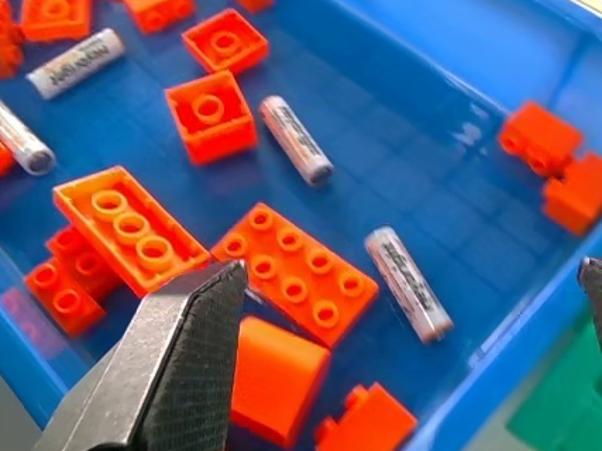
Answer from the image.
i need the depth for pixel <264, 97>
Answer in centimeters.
approx. 27.0 centimeters
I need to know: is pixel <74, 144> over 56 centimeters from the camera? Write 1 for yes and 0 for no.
0
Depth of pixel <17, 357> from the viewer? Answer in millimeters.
approx. 164 millimeters
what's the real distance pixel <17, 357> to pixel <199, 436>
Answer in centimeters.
approx. 11.5 centimeters
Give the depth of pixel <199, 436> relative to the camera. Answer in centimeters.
approx. 7.2 centimeters
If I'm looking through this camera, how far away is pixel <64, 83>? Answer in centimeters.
approx. 27.4 centimeters
